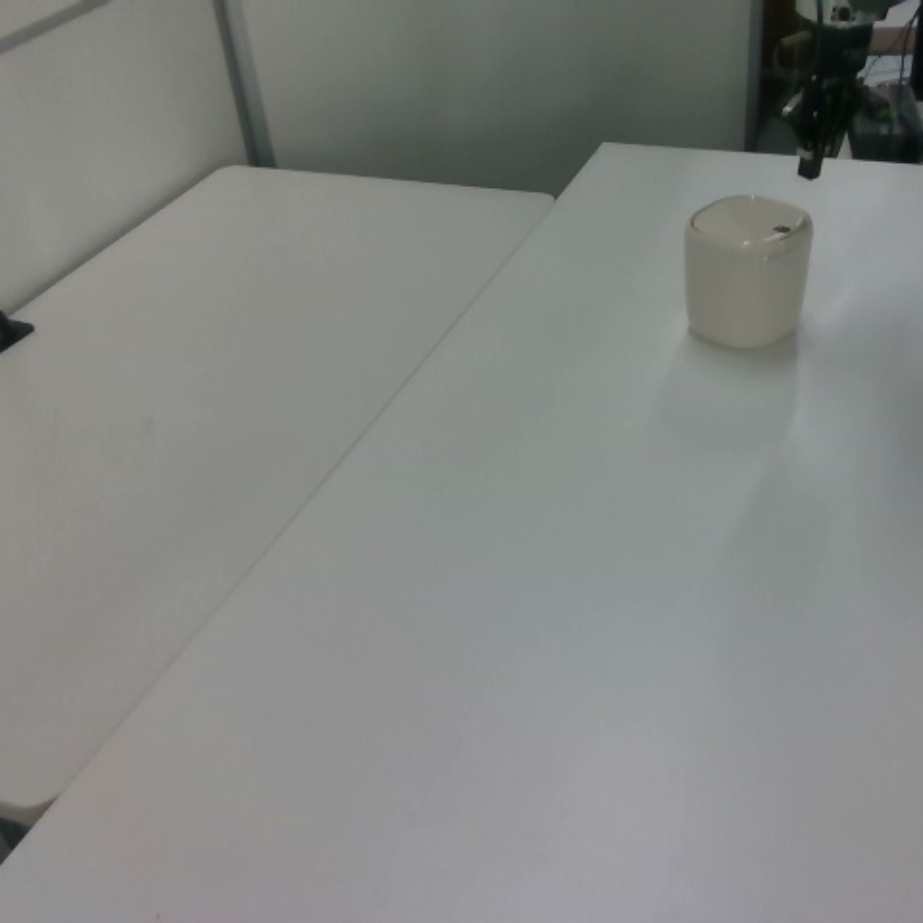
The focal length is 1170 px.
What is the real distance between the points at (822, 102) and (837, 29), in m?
0.074
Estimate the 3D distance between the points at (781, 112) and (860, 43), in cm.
10.1
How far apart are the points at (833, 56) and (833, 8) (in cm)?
5.1
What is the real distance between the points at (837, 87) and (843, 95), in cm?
1.0
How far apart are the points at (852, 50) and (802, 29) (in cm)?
5.6
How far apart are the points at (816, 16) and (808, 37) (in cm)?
2.9
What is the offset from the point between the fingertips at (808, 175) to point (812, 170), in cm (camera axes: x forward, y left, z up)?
-1.6, -0.1, 0.3
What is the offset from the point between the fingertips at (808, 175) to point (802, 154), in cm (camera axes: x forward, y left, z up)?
-2.3, 1.2, 1.8
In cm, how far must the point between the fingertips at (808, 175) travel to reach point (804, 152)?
3.3
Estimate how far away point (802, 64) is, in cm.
121.7
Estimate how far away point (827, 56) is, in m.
1.194
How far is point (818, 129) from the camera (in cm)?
126.2
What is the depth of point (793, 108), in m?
1.230
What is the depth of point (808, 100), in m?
1.228
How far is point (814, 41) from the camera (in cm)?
119.4
